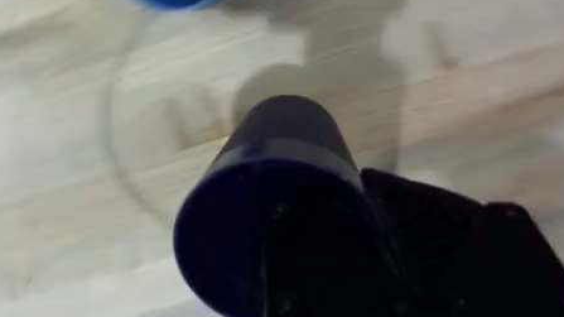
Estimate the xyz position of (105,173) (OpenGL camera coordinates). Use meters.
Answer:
(-0.155, -0.013, -0.394)

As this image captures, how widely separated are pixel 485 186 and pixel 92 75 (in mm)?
348

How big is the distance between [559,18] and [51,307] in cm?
50.5

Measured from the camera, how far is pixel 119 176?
0.40 m

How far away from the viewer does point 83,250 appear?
0.41 meters

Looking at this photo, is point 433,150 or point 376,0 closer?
point 376,0

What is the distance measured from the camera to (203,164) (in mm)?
396

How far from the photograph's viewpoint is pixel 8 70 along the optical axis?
369 mm

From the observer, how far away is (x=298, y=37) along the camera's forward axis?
37.2 cm

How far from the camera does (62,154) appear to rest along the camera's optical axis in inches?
15.28

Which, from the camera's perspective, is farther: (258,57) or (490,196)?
(490,196)

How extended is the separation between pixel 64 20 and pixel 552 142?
1.367ft

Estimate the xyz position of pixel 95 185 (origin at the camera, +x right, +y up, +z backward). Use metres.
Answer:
(-0.165, -0.023, -0.396)

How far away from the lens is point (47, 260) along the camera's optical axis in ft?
1.35

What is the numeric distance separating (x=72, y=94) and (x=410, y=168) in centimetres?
29.5

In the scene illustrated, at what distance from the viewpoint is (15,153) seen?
38.6 cm

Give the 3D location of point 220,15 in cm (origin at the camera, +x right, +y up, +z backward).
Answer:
(-5.0, 11.4, -36.5)

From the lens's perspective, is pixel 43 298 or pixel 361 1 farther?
pixel 43 298

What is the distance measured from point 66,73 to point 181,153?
0.12m

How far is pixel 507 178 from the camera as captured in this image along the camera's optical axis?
41.0 centimetres
